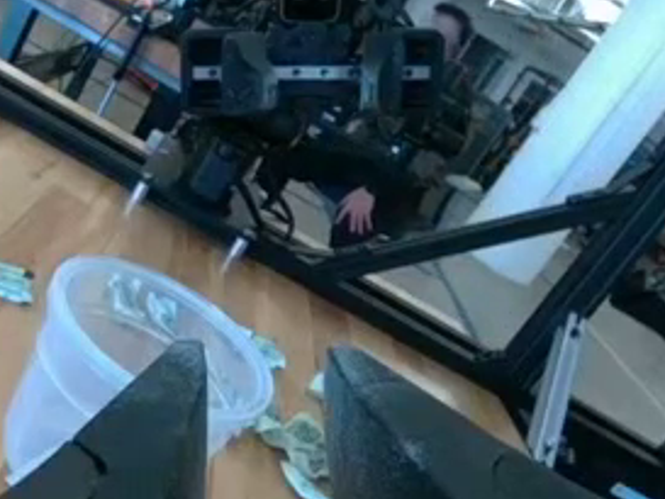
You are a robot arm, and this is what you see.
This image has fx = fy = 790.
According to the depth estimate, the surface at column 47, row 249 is 53 cm from the camera.
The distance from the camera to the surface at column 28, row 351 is 41 cm.
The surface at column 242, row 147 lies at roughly 73 cm from the camera.
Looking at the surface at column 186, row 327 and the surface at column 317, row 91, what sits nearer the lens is the surface at column 186, row 327.
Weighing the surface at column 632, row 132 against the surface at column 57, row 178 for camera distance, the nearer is the surface at column 57, row 178.
